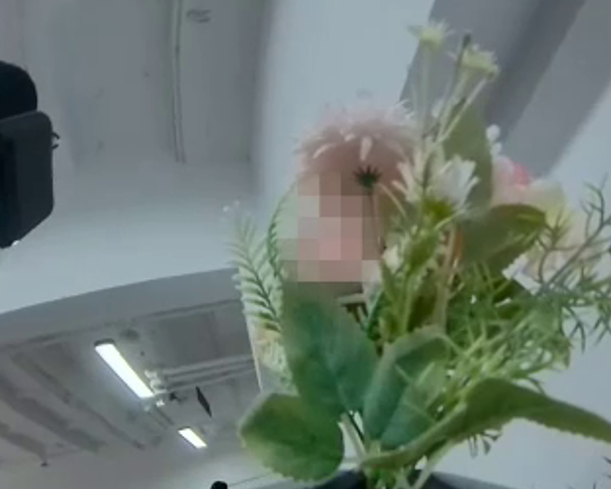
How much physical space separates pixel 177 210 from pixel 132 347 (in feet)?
5.824

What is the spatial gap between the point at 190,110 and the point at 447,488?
201.0 centimetres

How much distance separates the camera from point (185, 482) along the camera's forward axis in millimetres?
3876

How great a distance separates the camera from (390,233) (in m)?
0.101

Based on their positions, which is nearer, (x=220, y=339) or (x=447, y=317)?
(x=447, y=317)

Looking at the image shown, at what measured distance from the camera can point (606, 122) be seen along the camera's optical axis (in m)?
0.226

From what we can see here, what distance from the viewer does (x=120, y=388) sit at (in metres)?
3.057

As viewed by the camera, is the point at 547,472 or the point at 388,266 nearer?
the point at 388,266

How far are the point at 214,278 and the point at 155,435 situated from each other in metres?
4.337

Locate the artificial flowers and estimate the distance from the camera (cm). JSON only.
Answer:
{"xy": [408, 311], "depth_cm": 9.1}

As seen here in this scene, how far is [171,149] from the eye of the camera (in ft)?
6.242

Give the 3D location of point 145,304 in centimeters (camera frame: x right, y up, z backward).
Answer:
(-73.8, -23.9, -134.0)

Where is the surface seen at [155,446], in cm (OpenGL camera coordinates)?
(-274.1, -315.3, -423.0)

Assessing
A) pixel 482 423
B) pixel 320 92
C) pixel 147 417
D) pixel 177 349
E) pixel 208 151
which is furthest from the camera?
pixel 147 417

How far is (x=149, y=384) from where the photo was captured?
2.861m

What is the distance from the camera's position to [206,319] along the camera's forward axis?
2736 mm

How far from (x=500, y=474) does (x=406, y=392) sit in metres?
0.535

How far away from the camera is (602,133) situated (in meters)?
0.233
